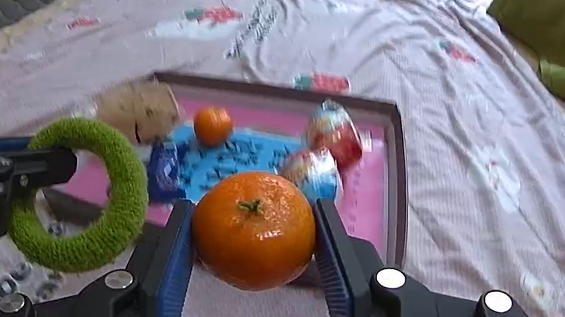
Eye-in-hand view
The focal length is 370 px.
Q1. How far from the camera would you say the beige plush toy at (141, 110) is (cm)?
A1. The camera is 32.3 centimetres from the beige plush toy at (141, 110).

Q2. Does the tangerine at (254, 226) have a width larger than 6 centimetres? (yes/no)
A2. no

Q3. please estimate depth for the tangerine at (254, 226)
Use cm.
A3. Maybe 9.7 centimetres.

